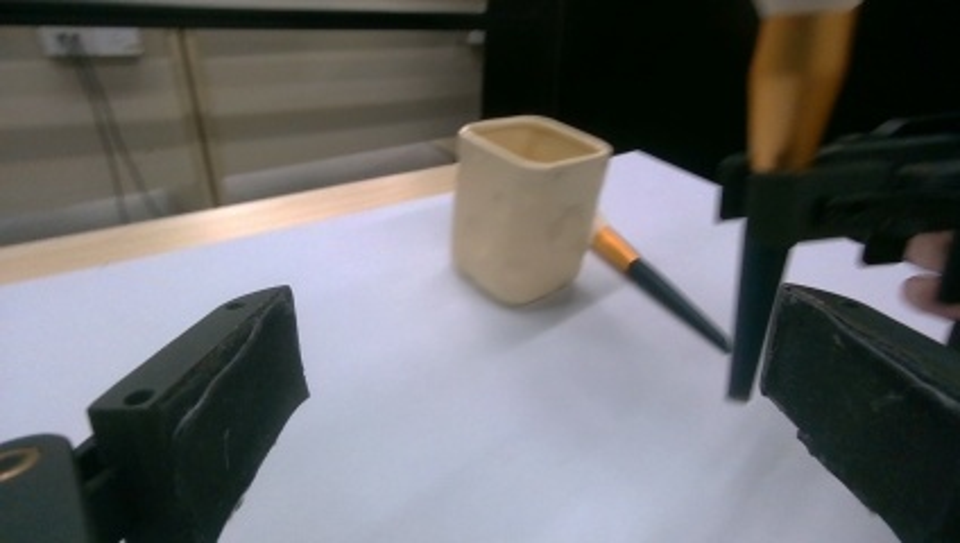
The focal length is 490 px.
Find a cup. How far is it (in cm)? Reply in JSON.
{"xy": [530, 173], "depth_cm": 28.9}
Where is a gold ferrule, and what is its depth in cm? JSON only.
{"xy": [791, 139], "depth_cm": 15.4}
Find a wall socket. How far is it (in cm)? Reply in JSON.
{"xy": [105, 41], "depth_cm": 109.9}
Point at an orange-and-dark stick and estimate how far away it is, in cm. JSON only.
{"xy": [619, 254], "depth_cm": 40.3}
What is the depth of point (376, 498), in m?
0.223
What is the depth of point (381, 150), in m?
1.720
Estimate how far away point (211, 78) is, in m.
1.288
